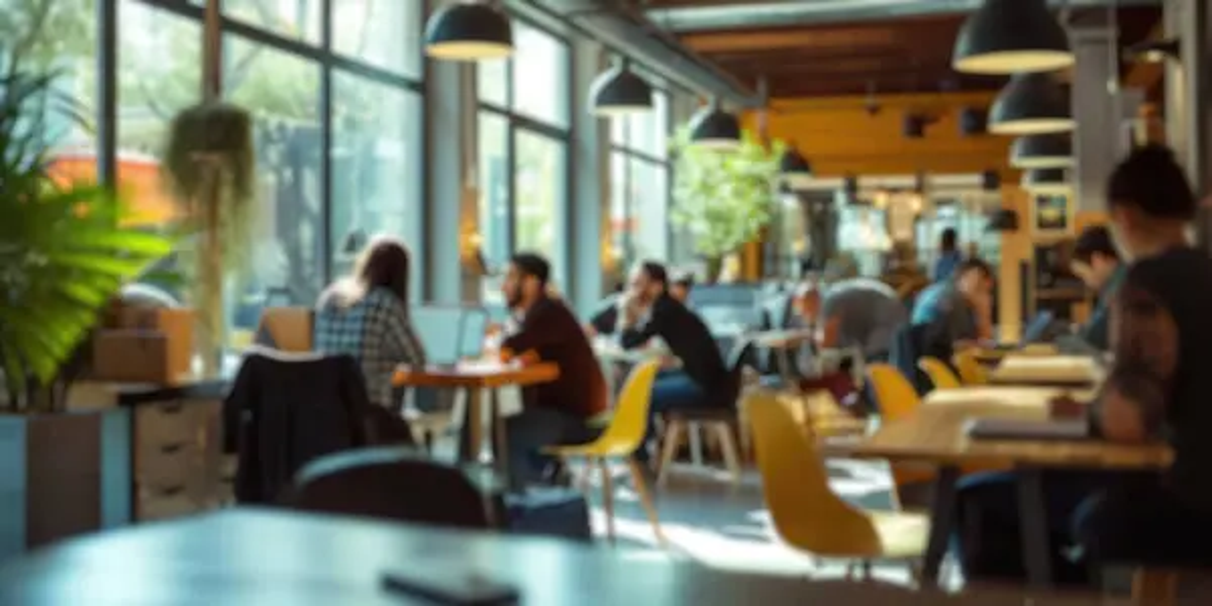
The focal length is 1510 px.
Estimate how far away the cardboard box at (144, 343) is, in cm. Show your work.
Edge pixels: (94, 343), (192, 343)
True size: about 37.4 cm
Size in pixels = 192 - 94 = 98 px
Depth = focal length * true size / size in pixels = 1510 * 37.4 / 98 = 576.3 cm
